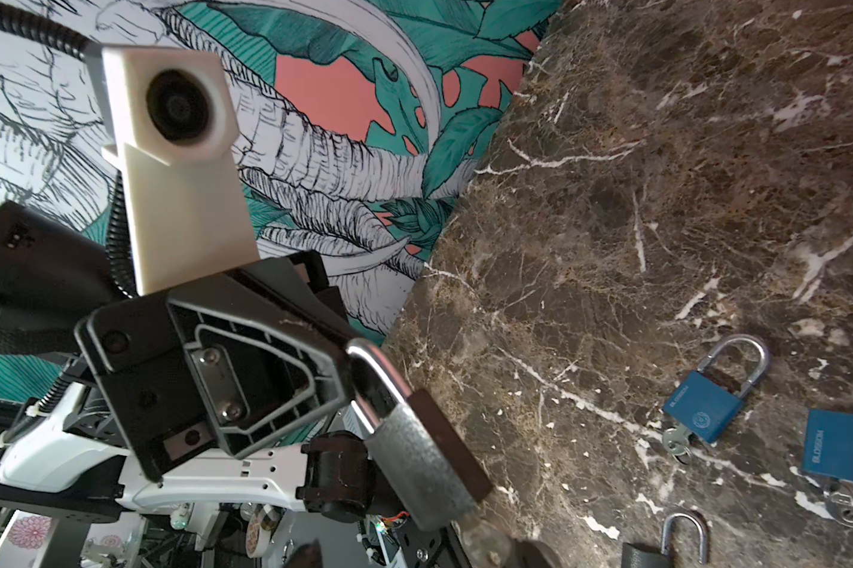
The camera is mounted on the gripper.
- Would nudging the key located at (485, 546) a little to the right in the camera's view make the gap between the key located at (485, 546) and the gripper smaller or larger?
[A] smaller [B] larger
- [B] larger
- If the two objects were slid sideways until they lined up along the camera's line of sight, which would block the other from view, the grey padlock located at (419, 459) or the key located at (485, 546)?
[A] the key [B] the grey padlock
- [B] the grey padlock
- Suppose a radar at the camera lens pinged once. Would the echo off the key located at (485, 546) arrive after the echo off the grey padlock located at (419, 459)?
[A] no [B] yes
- [B] yes
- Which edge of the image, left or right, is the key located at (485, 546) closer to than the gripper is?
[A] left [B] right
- [B] right
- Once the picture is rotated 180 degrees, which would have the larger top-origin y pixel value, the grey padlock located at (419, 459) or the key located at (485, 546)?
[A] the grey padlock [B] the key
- [A] the grey padlock
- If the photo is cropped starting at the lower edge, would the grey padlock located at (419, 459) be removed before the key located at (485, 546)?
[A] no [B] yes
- [A] no
